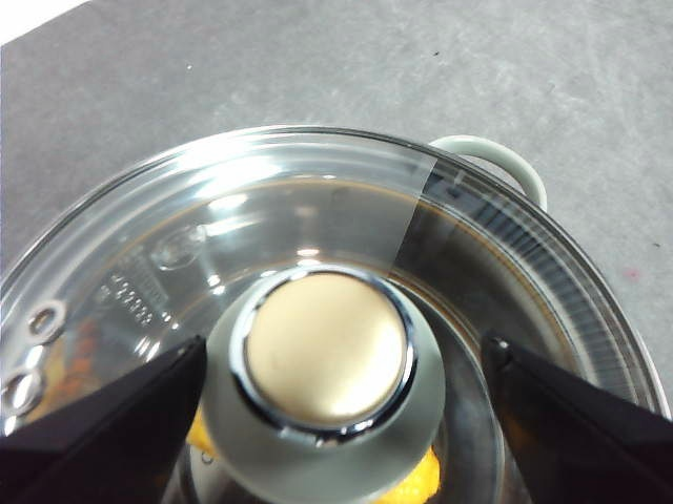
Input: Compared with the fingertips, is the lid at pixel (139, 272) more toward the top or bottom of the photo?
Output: top
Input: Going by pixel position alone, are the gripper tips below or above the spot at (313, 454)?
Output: above
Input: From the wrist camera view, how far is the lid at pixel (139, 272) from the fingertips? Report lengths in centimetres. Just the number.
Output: 11.5
